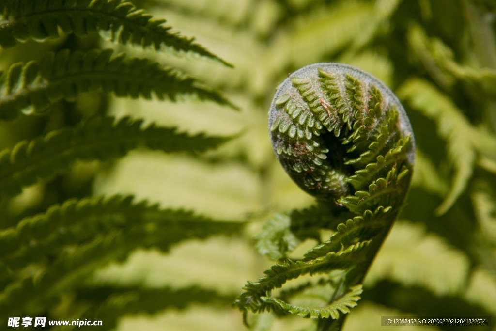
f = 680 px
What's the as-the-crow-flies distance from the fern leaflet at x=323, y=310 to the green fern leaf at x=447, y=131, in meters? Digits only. 0.105
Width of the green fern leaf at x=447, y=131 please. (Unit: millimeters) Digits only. 11
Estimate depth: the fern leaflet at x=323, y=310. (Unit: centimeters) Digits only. 15.3
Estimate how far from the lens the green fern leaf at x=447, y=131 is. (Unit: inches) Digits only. 9.2
